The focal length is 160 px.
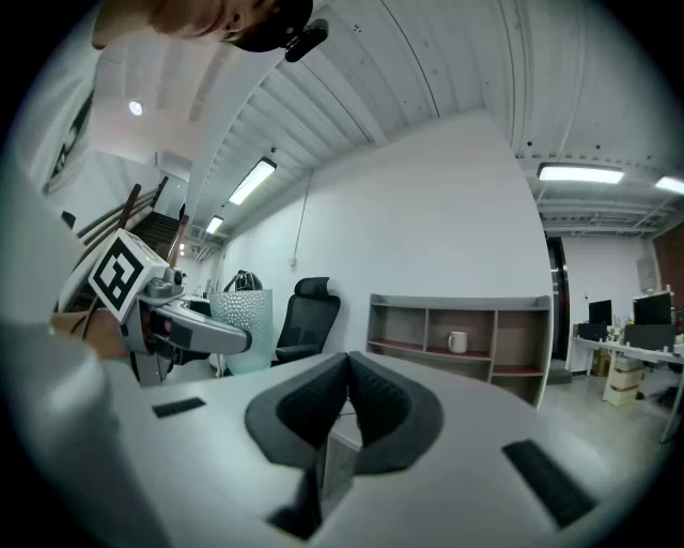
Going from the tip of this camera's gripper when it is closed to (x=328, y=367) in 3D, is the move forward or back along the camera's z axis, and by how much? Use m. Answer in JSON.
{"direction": "back", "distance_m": 0.025}

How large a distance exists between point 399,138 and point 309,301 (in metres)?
1.572

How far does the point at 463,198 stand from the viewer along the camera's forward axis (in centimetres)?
76.6

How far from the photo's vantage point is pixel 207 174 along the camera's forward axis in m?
1.811

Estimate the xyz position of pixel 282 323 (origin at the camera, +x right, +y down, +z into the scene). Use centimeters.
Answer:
(-62.0, 51.0, 151.3)

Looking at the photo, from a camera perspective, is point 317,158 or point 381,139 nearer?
point 381,139

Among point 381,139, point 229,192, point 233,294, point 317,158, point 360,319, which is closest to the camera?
point 233,294

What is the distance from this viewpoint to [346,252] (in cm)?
120.8

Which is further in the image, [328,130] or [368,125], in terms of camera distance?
[328,130]

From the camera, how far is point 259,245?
7.546 ft

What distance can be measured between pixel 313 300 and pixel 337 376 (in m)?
1.121

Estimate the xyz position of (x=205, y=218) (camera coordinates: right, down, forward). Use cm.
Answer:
(-339.7, -131.1, 312.3)

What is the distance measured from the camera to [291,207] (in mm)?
1929

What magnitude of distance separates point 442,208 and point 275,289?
172.8 centimetres

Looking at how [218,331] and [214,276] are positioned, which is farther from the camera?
[214,276]

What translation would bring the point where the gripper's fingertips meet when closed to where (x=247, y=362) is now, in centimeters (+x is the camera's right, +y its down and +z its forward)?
(-9.4, 4.0, 3.4)

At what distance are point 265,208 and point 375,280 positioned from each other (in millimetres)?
2483

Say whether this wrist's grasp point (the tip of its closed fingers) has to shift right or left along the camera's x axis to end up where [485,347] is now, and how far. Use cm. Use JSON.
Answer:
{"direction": "right", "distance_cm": 66.5}

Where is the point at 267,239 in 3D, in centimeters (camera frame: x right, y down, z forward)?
(-110.0, -47.6, 215.2)

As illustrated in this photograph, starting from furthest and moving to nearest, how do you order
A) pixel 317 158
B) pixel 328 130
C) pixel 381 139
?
pixel 317 158 → pixel 328 130 → pixel 381 139

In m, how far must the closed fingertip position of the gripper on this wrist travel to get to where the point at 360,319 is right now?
0.948

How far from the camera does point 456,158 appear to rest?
0.811 m

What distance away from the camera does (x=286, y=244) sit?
177.1cm

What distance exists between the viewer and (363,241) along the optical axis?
1134 mm

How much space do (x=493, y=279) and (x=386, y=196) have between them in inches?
33.99

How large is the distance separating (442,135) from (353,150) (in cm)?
90.9

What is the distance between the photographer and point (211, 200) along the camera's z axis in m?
2.462
